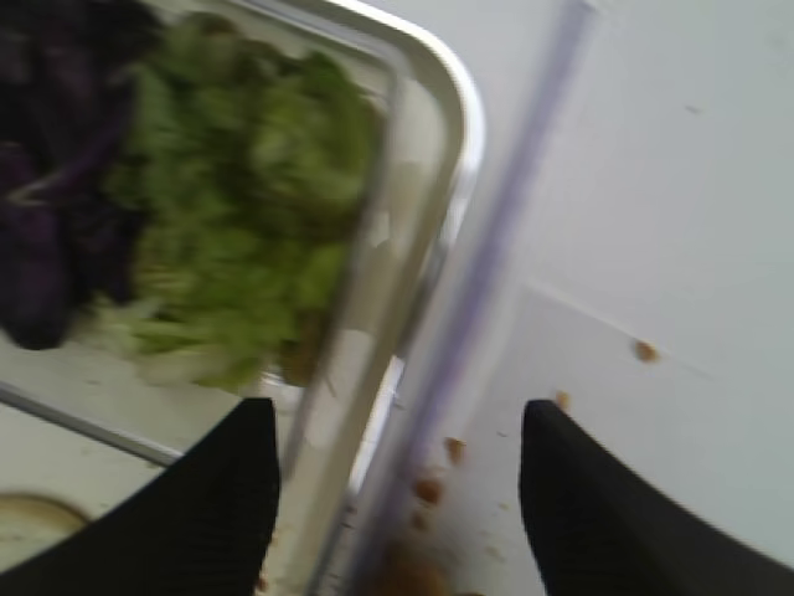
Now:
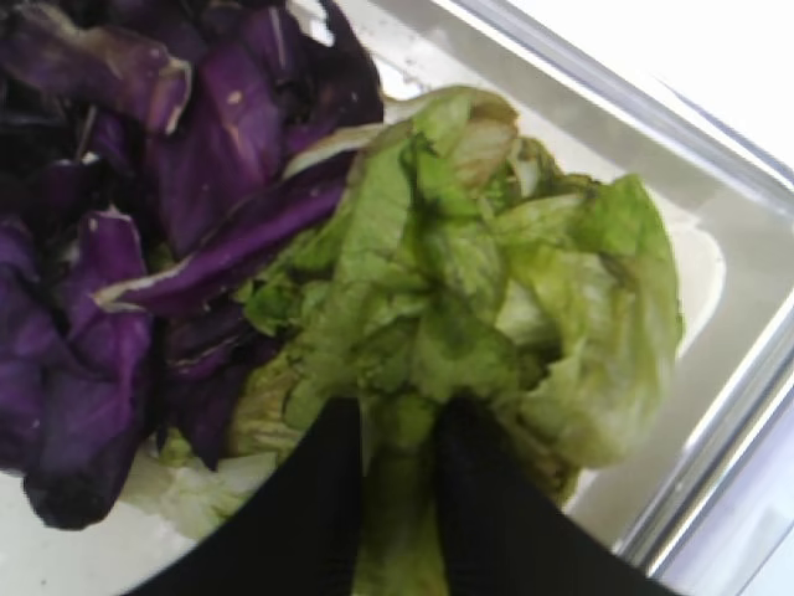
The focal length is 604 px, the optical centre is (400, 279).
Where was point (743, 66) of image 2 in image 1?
out of view
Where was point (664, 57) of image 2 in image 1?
out of view
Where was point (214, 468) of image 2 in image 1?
[123, 305]
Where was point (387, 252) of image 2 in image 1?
[168, 127]
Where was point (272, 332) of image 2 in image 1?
[134, 206]
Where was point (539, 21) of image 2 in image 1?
out of view
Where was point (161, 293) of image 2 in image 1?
[53, 193]
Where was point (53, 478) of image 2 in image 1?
[16, 326]
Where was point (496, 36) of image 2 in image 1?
out of view
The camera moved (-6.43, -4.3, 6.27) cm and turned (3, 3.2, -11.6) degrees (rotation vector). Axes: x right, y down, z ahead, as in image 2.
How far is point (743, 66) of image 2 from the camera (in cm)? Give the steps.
In image 1: out of view, so can't triangulate
Depth by eye ≈ 14.2 cm
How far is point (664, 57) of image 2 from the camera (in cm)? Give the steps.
In image 1: out of view, so can't triangulate
Depth by eye ≈ 14.2 cm
